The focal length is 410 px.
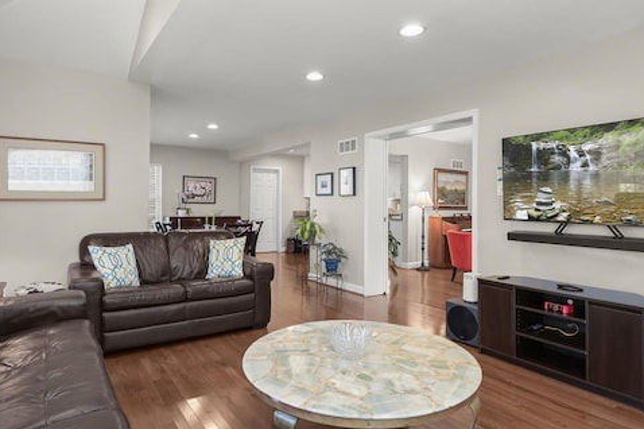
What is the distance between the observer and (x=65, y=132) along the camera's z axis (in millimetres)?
3836

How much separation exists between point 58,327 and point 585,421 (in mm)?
2953

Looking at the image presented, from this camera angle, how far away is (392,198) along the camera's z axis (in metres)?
7.79

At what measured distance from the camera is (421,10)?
8.16ft

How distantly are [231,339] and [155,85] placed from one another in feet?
8.89

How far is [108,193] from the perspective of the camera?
4.10 meters

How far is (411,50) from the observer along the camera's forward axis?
3172mm

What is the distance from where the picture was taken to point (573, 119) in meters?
3.17

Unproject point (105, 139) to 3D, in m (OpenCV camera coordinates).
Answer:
(-2.20, -0.76, 4.05)

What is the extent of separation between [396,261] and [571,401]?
495 centimetres

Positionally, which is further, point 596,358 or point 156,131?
point 156,131

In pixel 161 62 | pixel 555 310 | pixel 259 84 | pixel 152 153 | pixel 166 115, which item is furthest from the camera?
pixel 152 153

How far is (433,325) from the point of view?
3972 mm

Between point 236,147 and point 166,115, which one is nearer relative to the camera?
point 166,115

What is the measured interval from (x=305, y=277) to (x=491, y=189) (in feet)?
11.5

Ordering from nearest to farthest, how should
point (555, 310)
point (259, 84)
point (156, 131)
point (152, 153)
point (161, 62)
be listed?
point (555, 310)
point (161, 62)
point (259, 84)
point (156, 131)
point (152, 153)

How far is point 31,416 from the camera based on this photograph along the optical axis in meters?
1.41

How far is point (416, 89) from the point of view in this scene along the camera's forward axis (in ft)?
14.1

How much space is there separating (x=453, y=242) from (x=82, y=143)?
15.9ft

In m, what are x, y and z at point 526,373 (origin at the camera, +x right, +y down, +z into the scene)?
(1.41, 1.09, 2.93)

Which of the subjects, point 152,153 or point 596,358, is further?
point 152,153

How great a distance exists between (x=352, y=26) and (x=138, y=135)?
2670mm

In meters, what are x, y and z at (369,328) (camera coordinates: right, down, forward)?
(0.26, 0.63, 2.33)
